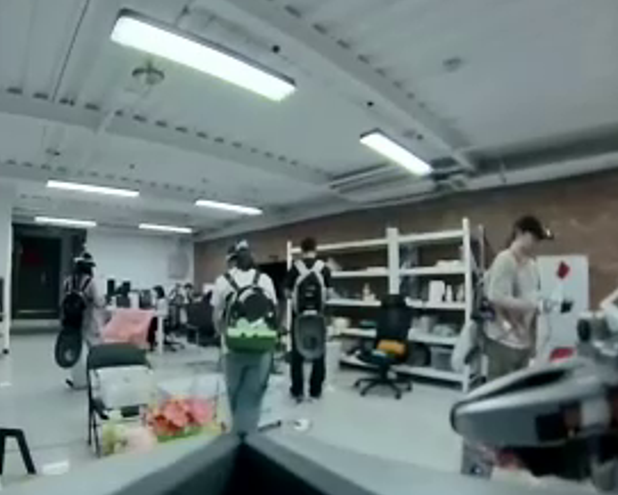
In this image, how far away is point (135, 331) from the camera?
4046 millimetres

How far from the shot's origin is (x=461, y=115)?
10.946ft

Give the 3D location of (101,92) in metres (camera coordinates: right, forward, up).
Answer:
(-1.719, 2.469, 1.383)

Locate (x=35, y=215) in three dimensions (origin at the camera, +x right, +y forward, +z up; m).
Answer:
(-3.772, 3.828, 0.505)

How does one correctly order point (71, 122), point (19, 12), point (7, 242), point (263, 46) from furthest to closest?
point (7, 242) → point (71, 122) → point (263, 46) → point (19, 12)

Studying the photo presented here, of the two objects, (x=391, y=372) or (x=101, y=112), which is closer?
(x=101, y=112)

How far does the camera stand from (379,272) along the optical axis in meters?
4.723

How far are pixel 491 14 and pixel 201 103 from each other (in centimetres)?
238.4

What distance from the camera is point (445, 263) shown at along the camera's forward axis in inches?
166.36

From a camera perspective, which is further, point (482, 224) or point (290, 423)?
point (482, 224)

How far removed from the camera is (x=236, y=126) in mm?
3452

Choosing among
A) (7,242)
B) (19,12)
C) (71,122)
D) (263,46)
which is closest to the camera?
(19,12)

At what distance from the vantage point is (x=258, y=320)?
6.456ft

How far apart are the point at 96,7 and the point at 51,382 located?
12.220 feet

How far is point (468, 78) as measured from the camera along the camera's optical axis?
2709 millimetres

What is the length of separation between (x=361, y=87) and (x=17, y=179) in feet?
14.106

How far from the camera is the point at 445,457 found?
2.337 metres

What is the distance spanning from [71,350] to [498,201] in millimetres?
5328

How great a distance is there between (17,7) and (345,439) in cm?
387.6

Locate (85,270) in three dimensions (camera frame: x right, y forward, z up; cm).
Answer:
(-221.9, 295.7, -21.5)

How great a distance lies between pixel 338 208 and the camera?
5347 mm

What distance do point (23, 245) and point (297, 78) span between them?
4.412 meters

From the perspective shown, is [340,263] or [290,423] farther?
[340,263]
